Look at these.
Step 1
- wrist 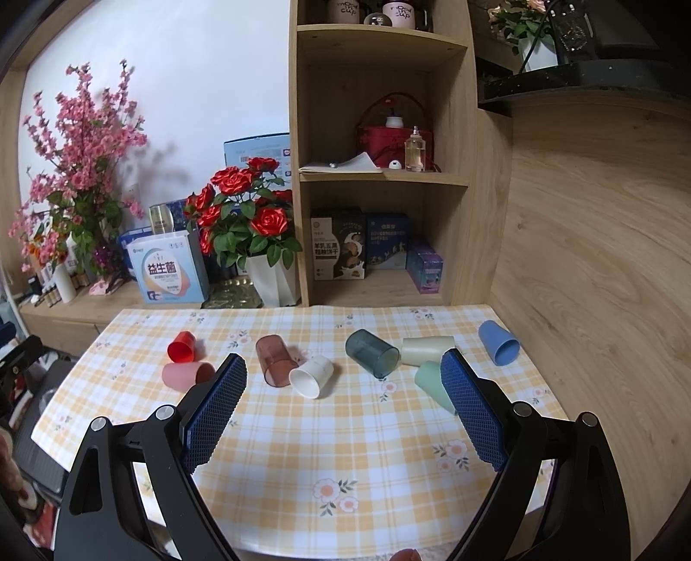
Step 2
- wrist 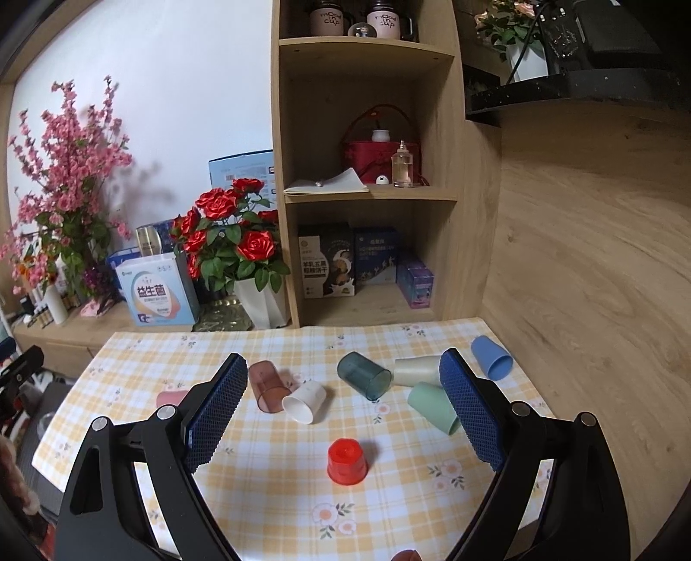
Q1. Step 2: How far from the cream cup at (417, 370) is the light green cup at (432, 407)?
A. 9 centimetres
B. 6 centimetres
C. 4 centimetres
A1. A

